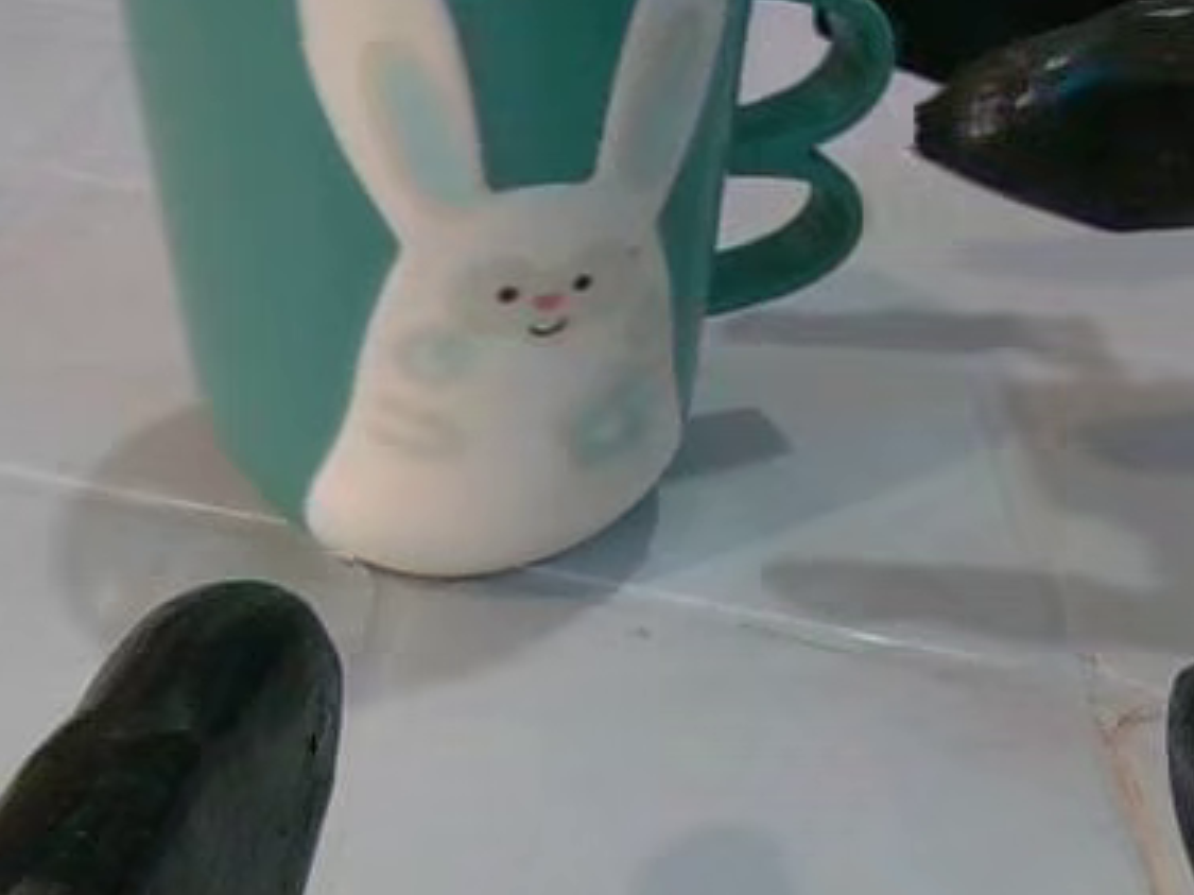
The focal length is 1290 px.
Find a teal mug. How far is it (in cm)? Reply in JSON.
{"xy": [444, 62], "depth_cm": 13.6}
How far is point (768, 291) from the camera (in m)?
0.214
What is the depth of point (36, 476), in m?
0.210
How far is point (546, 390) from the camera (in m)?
0.172
